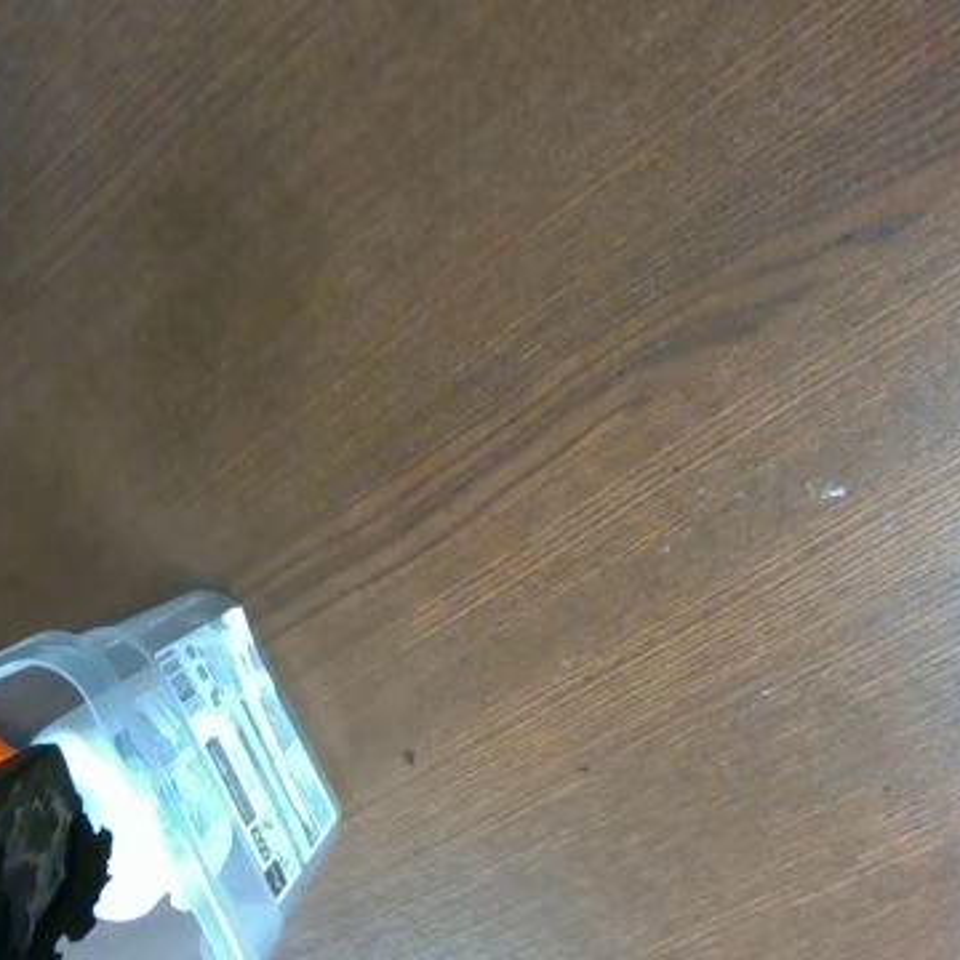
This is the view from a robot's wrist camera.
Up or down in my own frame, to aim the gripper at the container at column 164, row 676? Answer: Down.
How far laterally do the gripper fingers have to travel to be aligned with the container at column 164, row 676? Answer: Left 10.5 centimeters.
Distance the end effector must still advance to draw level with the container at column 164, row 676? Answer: Approximately 15.1 centimeters.
